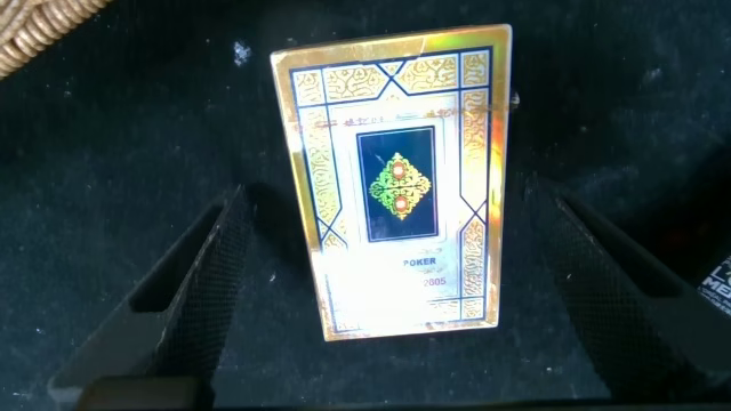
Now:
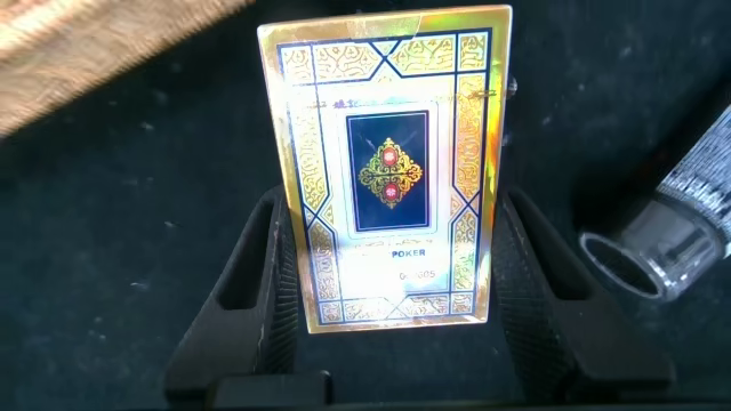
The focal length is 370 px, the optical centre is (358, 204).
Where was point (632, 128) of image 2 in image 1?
[658, 185]
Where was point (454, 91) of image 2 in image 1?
moved
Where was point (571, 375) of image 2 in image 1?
on the gripper
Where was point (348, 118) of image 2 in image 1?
moved
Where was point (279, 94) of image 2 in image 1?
moved
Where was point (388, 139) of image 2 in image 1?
moved
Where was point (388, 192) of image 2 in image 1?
moved
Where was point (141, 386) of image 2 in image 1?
out of view
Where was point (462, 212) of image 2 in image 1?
moved
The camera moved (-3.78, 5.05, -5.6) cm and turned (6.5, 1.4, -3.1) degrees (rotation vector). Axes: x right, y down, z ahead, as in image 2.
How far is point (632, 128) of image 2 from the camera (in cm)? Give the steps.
Same point in image 1: (658, 185)
Lens distortion: small
Corrected for the turn = (658, 185) rotated by (-6.5, -1.4, 3.1) degrees = (644, 243)
Disparity in y = 243 − 128 = 115 px
Pixels from centre = 243 − 204 = 39 px
Depth = (focal length × move down − pixels from centre × move ahead) / disparity = (370 × 5.05 − 39 × (-5.6)) / 115 = (1868.5 − (-218.4)) / 115 = 2086.9 / 115 = 18.1 cm
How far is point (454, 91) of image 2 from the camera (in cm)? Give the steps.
Same point in image 1: it moved, so can't triangulate
Depth ≈ 8.4 cm
